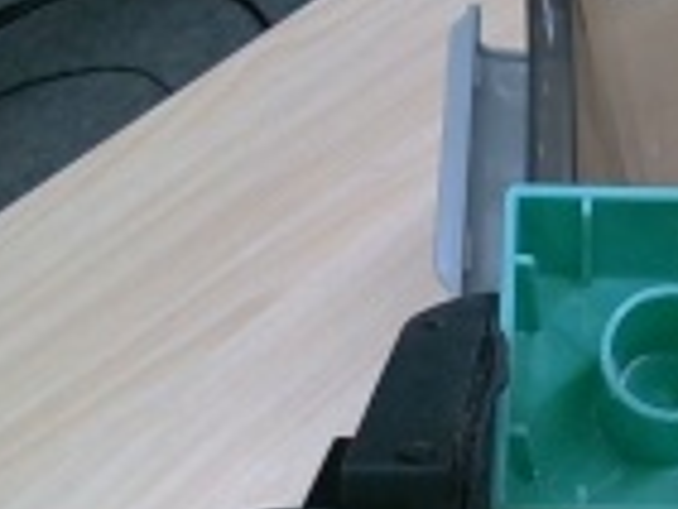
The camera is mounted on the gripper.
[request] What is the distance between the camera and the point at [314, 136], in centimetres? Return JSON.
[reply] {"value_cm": 42.2}
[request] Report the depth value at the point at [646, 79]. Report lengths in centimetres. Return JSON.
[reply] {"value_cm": 29.4}
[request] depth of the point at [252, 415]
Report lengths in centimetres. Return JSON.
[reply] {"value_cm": 35.6}
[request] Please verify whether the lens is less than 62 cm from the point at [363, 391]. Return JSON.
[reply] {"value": true}
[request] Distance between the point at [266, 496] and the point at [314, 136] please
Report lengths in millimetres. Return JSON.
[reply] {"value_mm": 150}
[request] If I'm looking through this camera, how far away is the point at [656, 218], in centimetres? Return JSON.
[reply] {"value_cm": 10.8}
